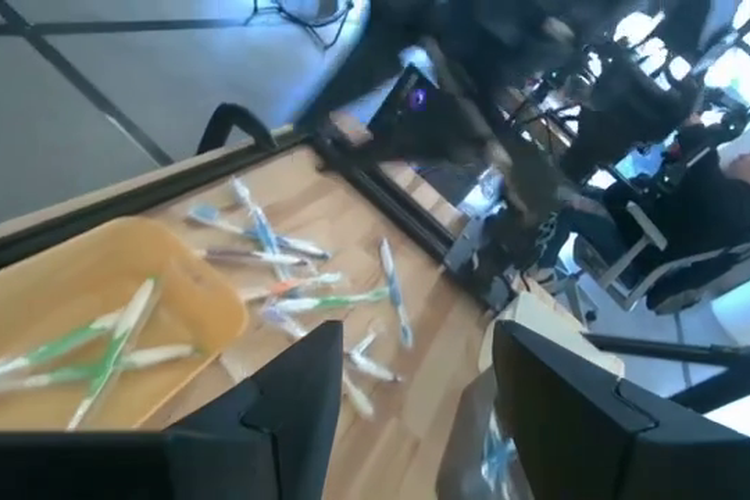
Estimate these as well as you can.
From the fingertips, the distance to the yellow tray at column 38, row 299 comes to 36.3 centimeters.
